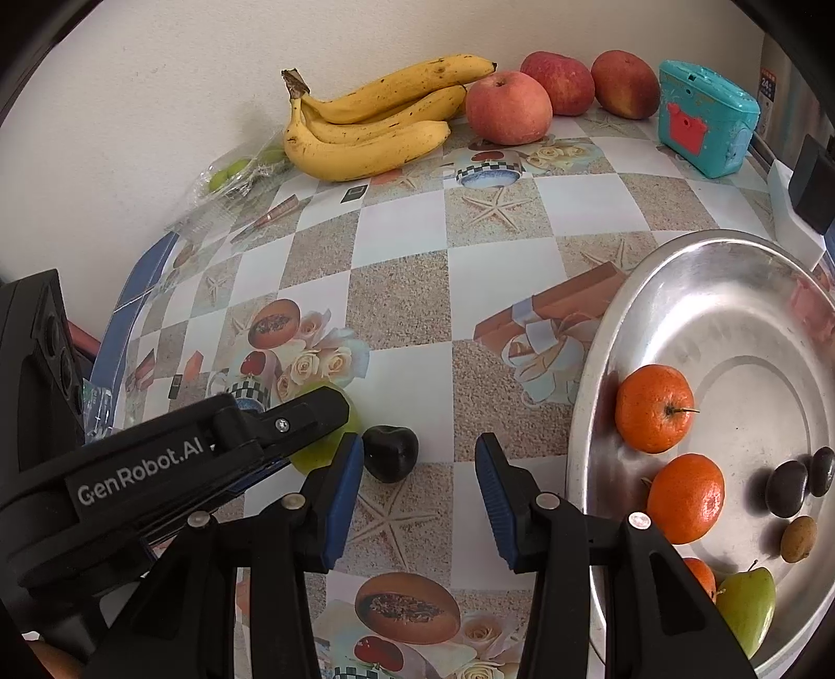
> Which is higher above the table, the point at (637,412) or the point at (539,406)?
the point at (637,412)
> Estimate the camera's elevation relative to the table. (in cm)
14.9 cm
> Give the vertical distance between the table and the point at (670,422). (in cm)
2.8 cm
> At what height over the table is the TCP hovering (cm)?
2.2 cm
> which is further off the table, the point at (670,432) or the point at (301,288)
the point at (670,432)
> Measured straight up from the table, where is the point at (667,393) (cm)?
3.0 cm
